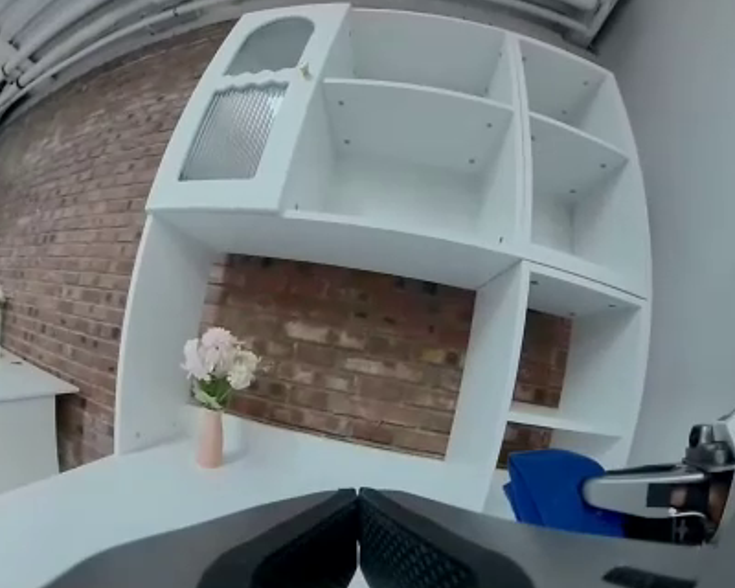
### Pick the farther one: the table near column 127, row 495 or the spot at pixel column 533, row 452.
the table near column 127, row 495

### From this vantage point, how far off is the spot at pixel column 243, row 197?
457mm

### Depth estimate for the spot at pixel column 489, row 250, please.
438mm

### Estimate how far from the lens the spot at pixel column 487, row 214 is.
604mm

